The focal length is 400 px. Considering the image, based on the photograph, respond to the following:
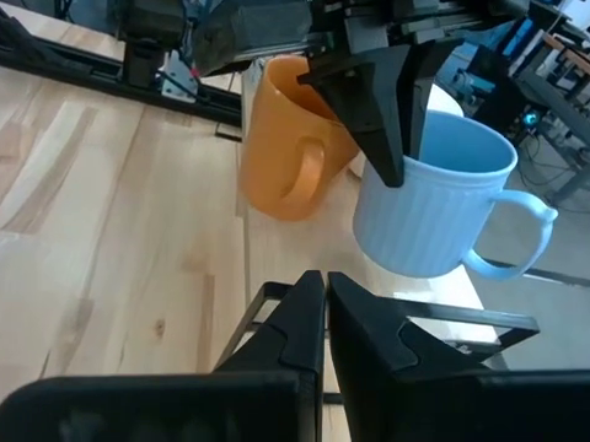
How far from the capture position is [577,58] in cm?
311.3

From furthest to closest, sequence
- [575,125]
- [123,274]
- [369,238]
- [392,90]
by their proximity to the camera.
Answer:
[575,125] > [123,274] > [369,238] > [392,90]

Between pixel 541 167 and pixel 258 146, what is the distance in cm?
380.4

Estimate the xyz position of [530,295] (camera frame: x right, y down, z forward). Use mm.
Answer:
(1246, 393, 2097)

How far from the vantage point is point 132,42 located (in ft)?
1.803

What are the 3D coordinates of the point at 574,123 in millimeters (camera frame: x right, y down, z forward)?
(2131, -744, 3002)

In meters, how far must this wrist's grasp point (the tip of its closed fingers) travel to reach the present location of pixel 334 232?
0.216

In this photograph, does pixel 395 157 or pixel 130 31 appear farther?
pixel 130 31

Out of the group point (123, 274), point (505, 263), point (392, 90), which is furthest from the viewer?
point (505, 263)

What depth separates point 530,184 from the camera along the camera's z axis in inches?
120.77

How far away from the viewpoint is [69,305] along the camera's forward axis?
1.160 feet

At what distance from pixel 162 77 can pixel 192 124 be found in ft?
0.274

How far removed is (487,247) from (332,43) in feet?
7.743

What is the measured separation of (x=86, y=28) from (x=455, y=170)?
0.686 metres

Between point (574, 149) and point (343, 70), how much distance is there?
391.1cm

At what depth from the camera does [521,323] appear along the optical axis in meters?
0.275

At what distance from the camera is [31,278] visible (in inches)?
14.07

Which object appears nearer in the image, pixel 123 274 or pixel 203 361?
pixel 203 361

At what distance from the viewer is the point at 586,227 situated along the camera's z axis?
2930mm

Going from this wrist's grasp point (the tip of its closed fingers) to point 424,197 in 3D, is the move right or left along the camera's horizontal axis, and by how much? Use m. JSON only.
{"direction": "right", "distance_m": 0.061}

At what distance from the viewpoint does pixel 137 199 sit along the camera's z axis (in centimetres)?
46.6

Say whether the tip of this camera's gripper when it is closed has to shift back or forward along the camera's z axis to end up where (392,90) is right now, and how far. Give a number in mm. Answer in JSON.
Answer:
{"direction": "forward", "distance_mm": 84}

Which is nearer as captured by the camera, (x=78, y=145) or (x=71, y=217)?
(x=71, y=217)

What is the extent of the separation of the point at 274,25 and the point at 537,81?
3.954 meters

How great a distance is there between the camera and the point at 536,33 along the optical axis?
3.496 meters

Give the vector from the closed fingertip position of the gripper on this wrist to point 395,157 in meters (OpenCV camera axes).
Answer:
(0.042, -0.051, 0.101)

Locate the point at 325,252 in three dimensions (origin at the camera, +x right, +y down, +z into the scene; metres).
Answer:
(0.023, 0.024, 0.305)
